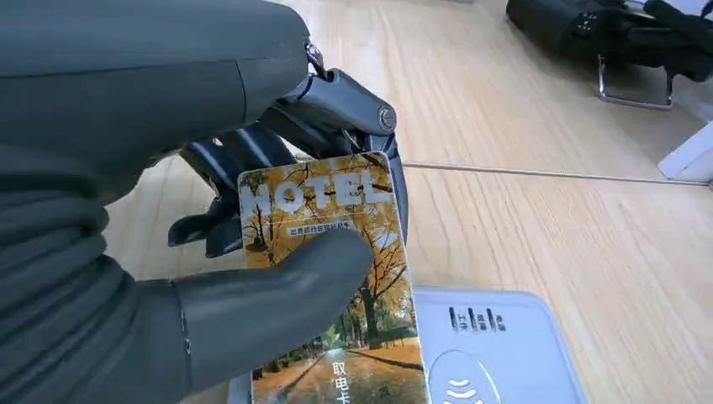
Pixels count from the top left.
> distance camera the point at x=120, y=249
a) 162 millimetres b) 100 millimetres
a) 162 millimetres
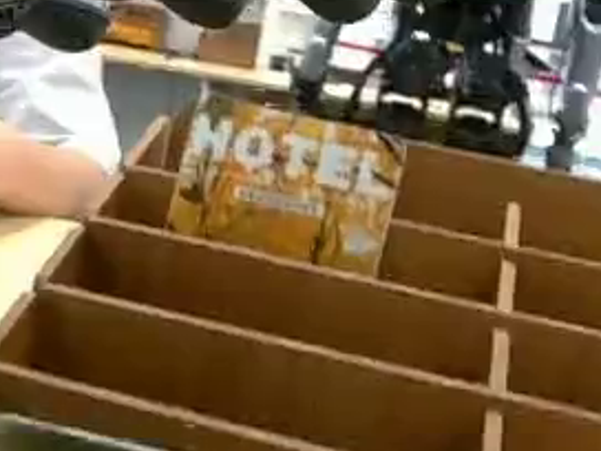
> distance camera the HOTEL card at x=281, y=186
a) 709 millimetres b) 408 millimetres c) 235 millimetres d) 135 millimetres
c) 235 millimetres
